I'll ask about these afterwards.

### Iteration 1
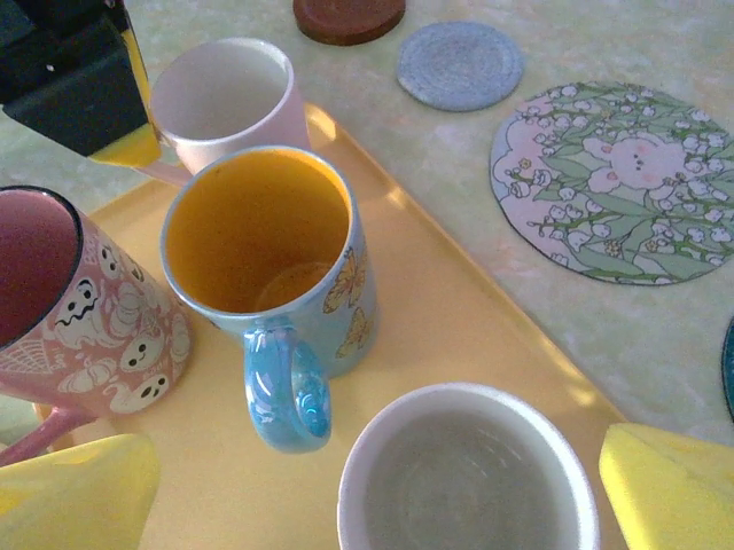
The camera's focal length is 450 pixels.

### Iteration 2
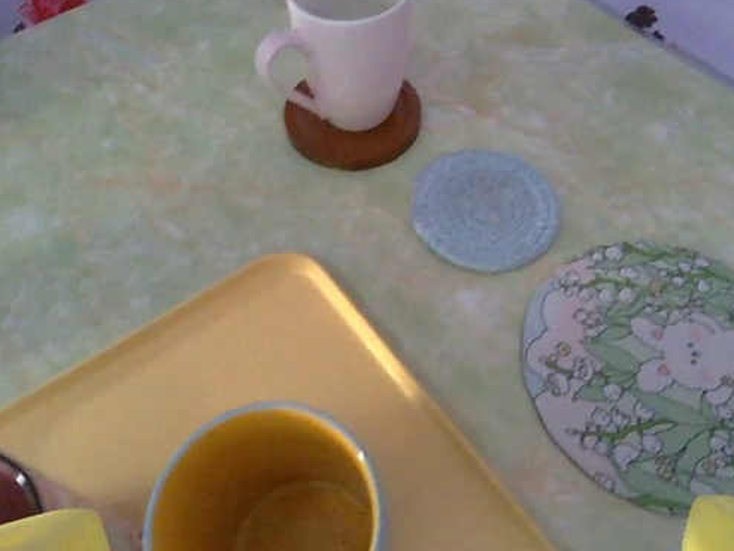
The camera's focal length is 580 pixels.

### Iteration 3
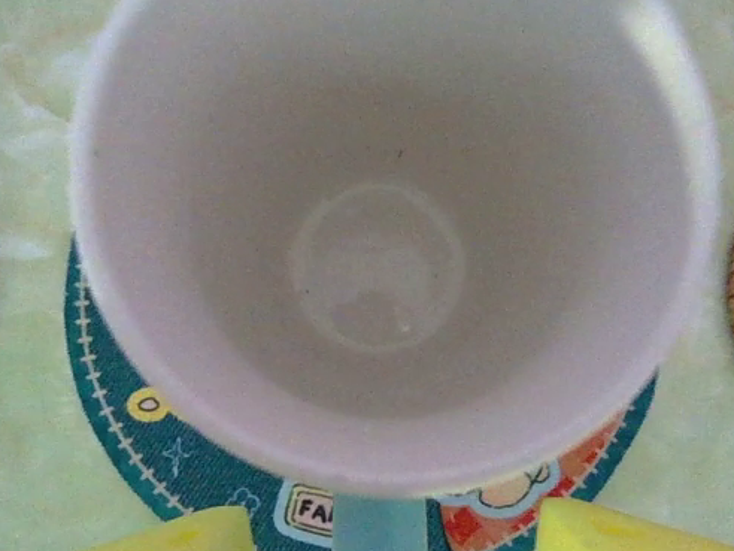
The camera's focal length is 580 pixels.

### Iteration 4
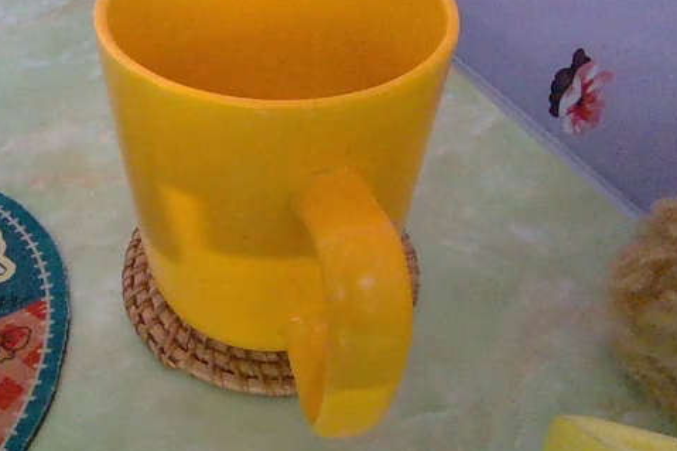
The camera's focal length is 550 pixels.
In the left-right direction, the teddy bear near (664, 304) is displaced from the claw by 83 millimeters to the right.
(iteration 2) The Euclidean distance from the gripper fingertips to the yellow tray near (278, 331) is 284 millimeters.
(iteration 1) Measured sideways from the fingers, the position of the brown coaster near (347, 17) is 23 millimeters to the left.
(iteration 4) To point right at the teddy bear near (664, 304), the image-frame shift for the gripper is up.
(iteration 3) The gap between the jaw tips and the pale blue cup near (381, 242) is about 89 millimeters.
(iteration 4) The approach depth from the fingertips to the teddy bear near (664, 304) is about 28 millimeters.
